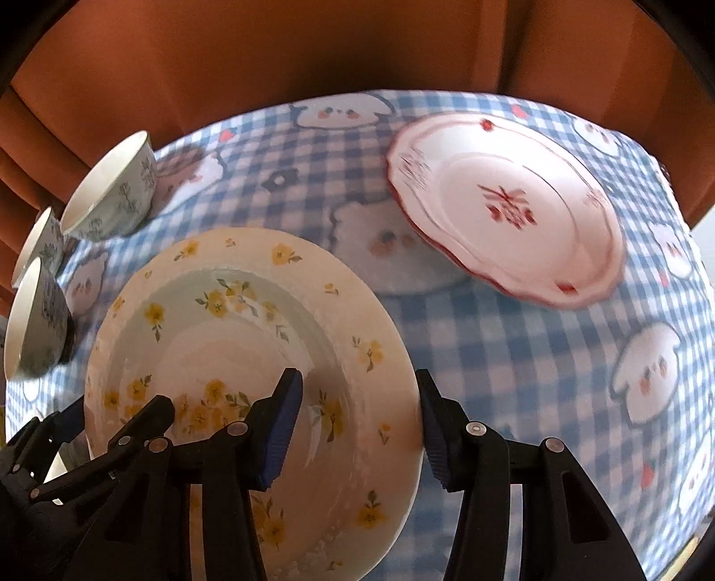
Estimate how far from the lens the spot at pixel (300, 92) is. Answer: 24.2cm
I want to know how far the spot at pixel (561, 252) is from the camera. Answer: 14.6cm
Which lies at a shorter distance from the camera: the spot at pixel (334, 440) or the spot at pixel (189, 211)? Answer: The spot at pixel (334, 440)
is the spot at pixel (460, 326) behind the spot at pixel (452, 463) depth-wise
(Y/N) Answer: Y
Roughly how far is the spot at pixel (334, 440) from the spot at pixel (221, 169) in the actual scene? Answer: 25.4cm
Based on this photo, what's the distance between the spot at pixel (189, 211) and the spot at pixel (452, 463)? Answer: 25.8cm
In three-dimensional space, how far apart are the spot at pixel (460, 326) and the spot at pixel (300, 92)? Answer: 30.1cm
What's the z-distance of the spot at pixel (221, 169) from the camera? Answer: 22.2cm
